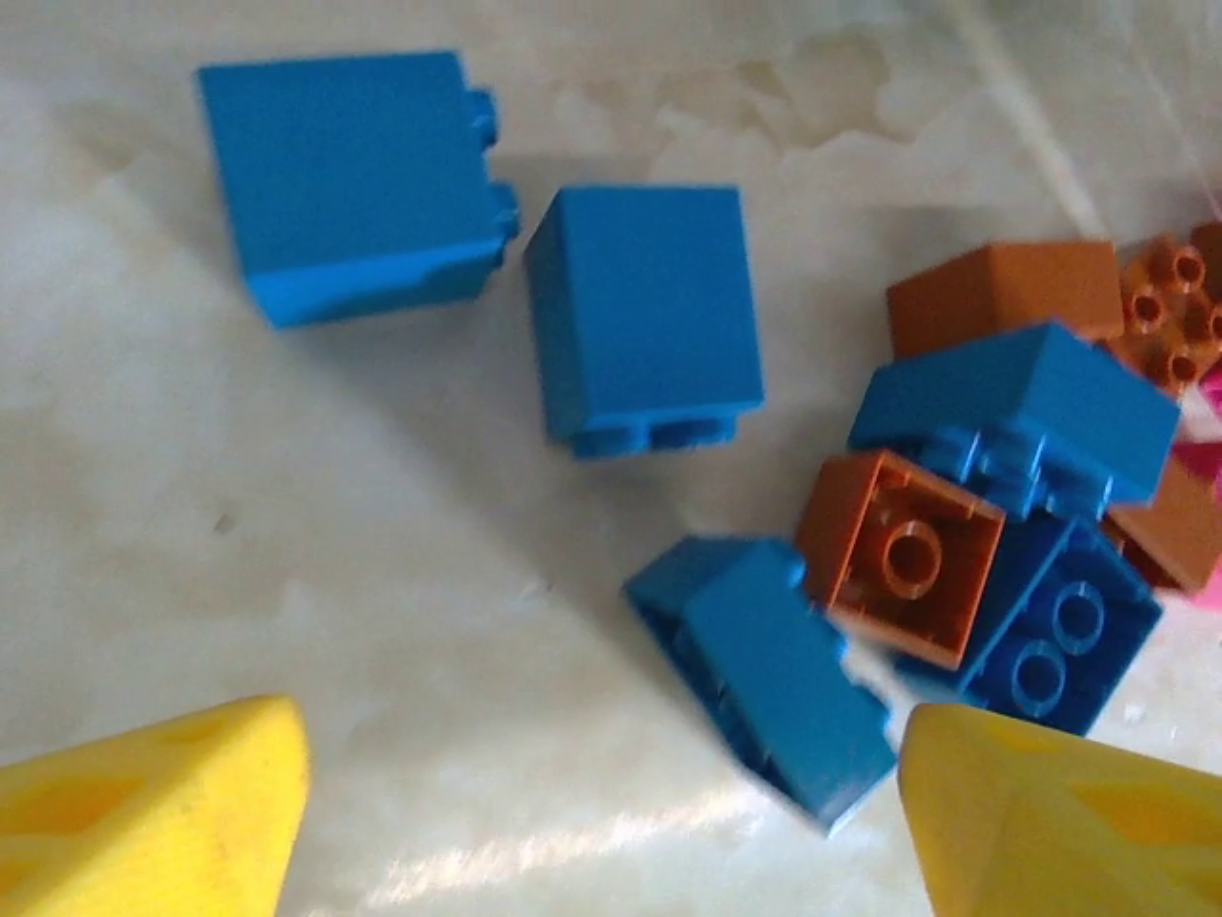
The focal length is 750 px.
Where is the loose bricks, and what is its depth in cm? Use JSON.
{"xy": [646, 316], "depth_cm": 12.2}
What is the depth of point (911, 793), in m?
0.092
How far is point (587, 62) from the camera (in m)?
0.155
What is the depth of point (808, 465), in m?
0.163
